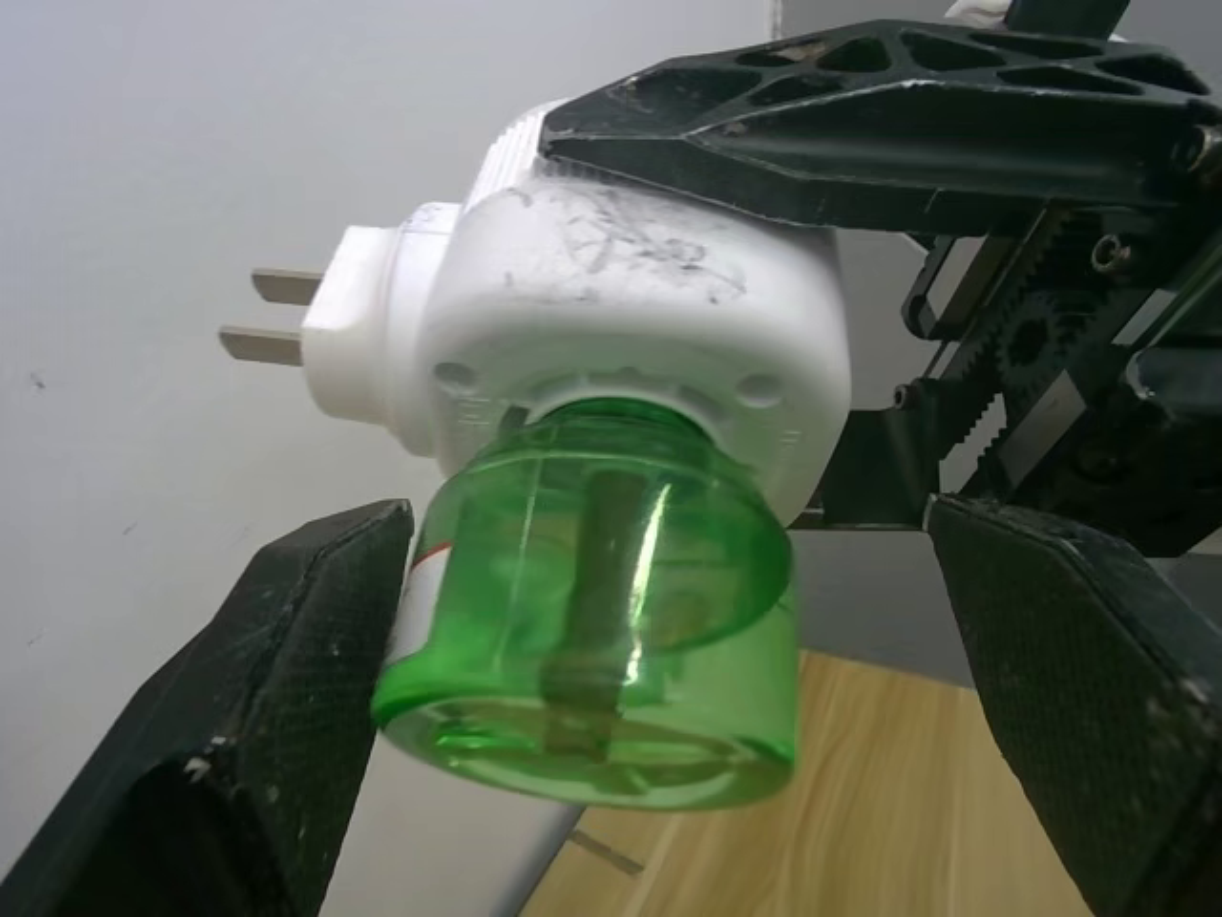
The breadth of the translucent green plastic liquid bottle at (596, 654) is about 3.9 cm.
